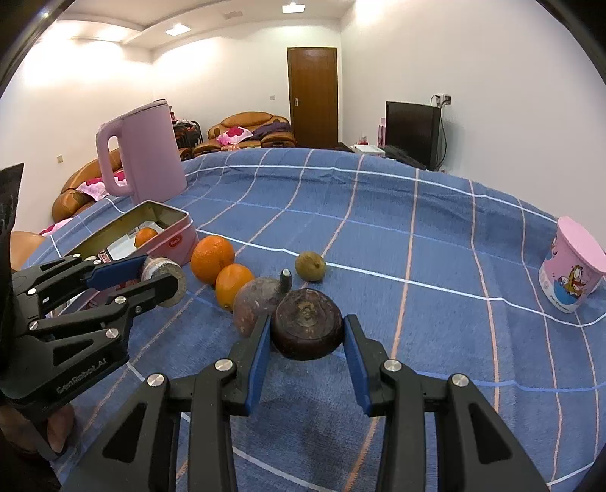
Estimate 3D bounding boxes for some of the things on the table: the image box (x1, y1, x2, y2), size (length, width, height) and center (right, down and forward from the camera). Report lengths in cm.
small green fruit: [295, 251, 326, 282], [2.5, 1.9, 2.1], [0.7, 2.0, 20.9] cm

